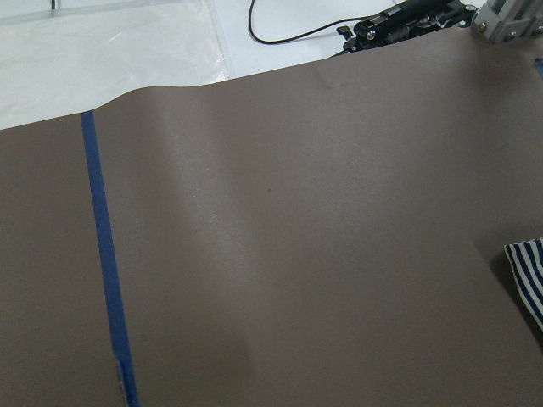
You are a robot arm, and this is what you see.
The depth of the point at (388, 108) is 34 cm.
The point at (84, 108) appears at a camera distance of 46 cm.
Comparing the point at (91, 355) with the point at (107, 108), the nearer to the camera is the point at (91, 355).
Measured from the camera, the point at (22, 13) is 53 cm away.
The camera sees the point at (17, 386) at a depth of 23 cm.
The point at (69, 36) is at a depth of 51 cm.
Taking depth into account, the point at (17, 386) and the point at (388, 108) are 33 cm apart.
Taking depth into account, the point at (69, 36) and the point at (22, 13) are 9 cm apart.
